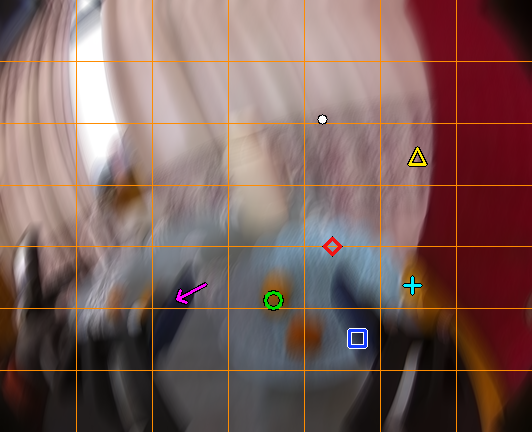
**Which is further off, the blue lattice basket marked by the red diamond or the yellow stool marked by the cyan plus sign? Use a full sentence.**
When the blue lattice basket marked by the red diamond and the yellow stool marked by the cyan plus sign are compared by camera distance, the farther is the yellow stool.

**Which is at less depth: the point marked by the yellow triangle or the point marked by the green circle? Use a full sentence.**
Of the two, the point marked by the yellow triangle and the point marked by the green circle, the one nearest the camera is the point marked by the green circle.

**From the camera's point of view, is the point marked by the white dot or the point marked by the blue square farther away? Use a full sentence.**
Looking at the point marked by the blue square and the point marked by the white dot, the one further back is the point marked by the white dot.

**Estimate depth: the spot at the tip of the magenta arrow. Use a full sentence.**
The range from the camera to the spot at the tip of the magenta arrow is 3.4 inches.

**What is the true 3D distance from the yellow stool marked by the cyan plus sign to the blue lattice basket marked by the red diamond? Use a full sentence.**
Measured in 3D, the distance from the yellow stool marked by the cyan plus sign to the blue lattice basket marked by the red diamond is 31.9 inches.

